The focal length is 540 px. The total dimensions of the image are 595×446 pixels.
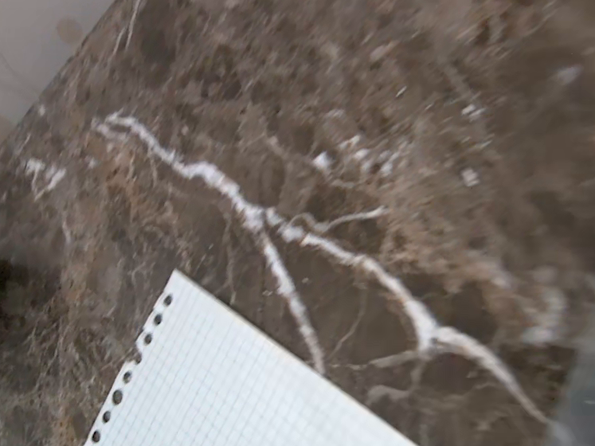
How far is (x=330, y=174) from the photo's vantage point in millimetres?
237

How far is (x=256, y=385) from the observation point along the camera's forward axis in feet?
0.72

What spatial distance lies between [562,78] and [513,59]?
0.02 metres

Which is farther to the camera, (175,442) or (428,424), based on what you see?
(175,442)

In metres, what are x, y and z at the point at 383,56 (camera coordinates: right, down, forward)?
(0.040, -0.070, 0.243)

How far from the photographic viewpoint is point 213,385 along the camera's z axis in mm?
231

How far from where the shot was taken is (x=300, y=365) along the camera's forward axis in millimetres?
211

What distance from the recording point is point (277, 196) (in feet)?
0.82

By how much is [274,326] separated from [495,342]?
0.302 ft

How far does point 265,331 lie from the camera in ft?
0.74

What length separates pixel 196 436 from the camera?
0.23 meters

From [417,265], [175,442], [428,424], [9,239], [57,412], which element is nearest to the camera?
[428,424]

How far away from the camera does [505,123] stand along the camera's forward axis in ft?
0.65

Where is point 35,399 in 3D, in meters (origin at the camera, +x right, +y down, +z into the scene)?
(-0.132, 0.085, 0.290)

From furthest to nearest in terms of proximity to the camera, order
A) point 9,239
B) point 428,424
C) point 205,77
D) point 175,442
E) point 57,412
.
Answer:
point 9,239
point 205,77
point 57,412
point 175,442
point 428,424

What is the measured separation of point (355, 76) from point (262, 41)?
6.7cm

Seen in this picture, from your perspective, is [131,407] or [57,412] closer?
[131,407]

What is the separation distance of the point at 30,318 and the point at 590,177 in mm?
292

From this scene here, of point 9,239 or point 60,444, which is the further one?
point 9,239

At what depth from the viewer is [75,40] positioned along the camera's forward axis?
0.45m

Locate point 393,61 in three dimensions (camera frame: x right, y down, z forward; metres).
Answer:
(0.044, -0.067, 0.239)

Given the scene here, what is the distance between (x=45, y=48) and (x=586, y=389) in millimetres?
438

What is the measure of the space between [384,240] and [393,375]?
0.05 metres
